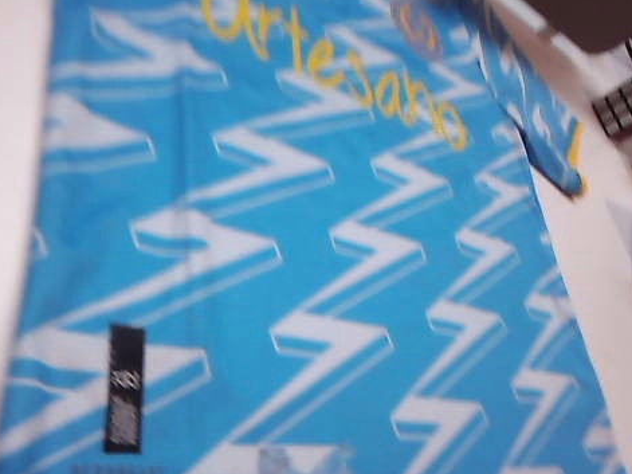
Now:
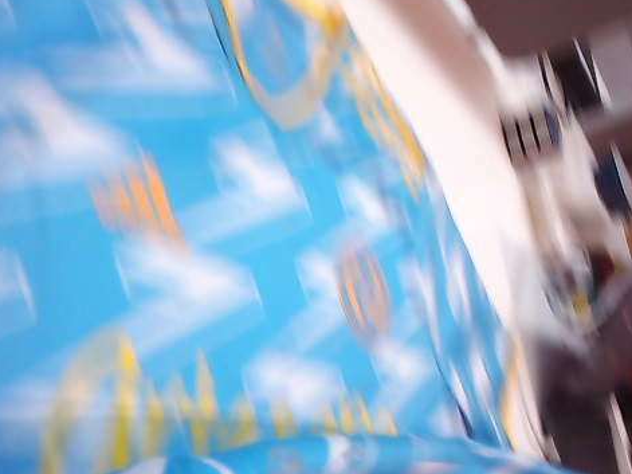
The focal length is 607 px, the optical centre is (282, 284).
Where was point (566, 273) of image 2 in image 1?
out of view
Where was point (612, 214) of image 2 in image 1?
out of view
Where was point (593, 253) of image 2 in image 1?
out of view
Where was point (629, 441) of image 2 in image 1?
out of view
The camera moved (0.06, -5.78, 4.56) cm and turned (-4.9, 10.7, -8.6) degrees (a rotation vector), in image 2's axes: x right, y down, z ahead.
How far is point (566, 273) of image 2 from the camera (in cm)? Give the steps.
Same point in image 1: out of view, so can't triangulate
Estimated depth ≈ 85.0 cm
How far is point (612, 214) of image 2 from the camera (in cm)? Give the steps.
Same point in image 1: out of view, so can't triangulate
Estimated depth ≈ 86.8 cm
